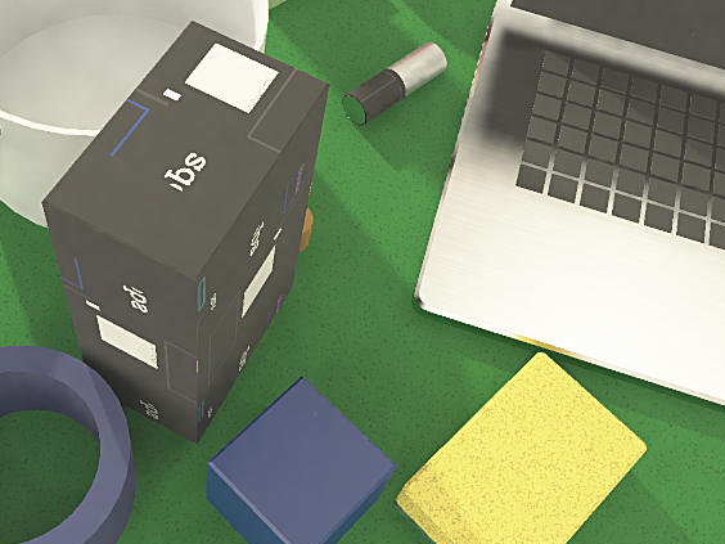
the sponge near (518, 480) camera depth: 43.7 cm
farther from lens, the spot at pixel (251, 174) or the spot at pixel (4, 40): the spot at pixel (4, 40)
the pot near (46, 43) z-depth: 55.1 cm
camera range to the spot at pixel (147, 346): 37.5 cm
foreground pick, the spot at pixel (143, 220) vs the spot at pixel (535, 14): the spot at pixel (143, 220)
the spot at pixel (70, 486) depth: 43.1 cm
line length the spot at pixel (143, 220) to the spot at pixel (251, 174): 4.2 cm
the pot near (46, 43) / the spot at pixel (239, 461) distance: 30.5 cm
